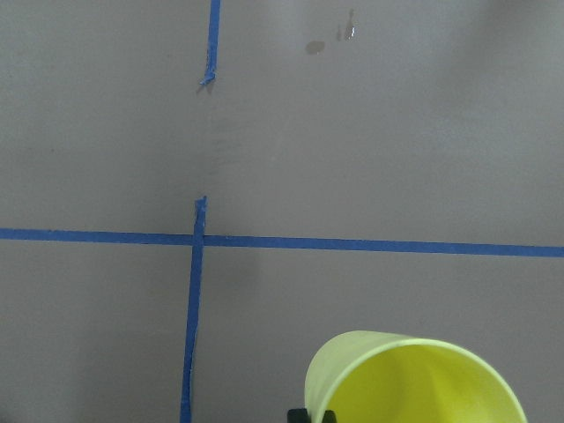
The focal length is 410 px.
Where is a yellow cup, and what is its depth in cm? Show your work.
Location: (447, 394)
Edges: (307, 377), (500, 377)
Apparent size = 500 − 307 = 193 px
True size ≈ 9.1 cm
Distance = focal length × true size ÷ apparent size = 410 × 9.1 ÷ 193 = 19.3 cm
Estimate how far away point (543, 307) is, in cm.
36.8
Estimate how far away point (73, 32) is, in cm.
41.2
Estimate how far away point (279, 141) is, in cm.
39.4
